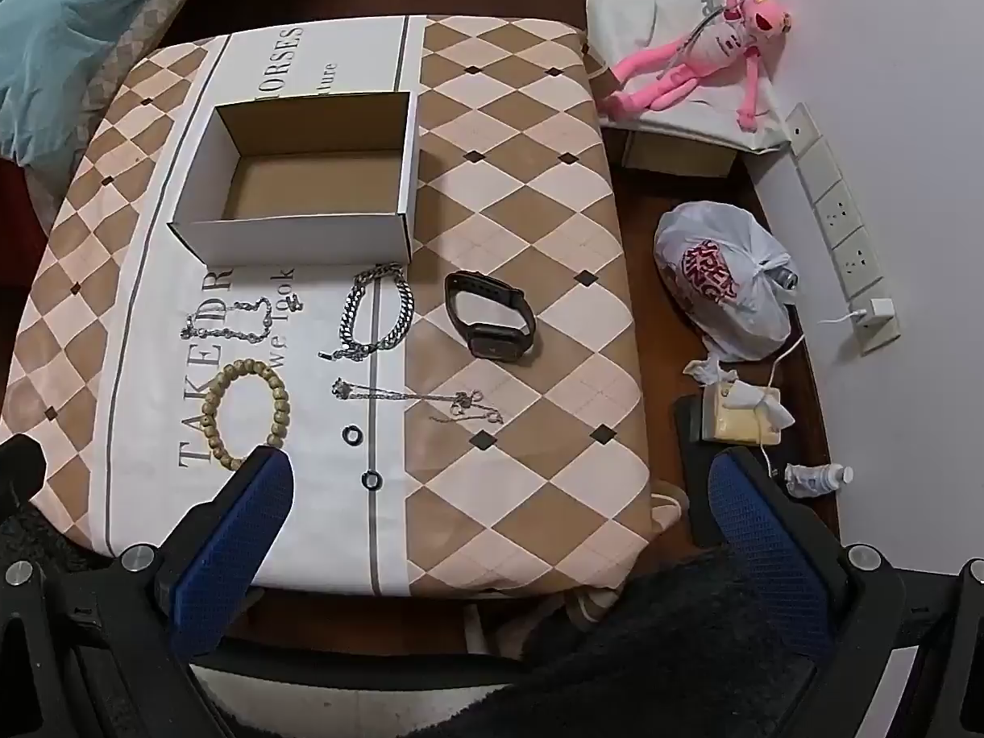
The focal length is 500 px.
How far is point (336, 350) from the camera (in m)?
0.34
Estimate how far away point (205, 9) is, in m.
1.17
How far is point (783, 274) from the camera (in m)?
0.72
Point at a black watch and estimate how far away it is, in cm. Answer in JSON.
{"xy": [506, 344], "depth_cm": 33.2}
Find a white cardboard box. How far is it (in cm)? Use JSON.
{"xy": [305, 162], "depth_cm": 40.5}
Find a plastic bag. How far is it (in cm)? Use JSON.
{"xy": [730, 275], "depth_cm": 69.8}
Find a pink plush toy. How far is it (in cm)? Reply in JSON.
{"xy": [730, 35], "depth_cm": 74.4}
